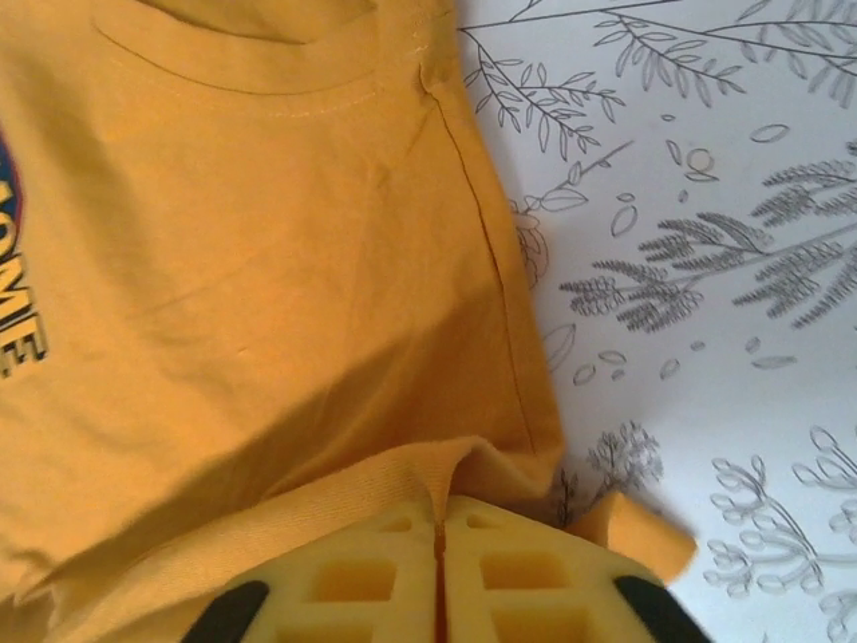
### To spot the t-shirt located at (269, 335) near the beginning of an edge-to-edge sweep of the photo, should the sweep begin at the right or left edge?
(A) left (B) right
(A) left

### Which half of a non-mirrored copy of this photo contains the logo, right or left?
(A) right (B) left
(B) left

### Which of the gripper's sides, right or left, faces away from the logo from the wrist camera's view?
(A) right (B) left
(A) right

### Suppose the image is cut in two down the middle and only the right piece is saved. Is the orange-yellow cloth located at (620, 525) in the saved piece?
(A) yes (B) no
(A) yes

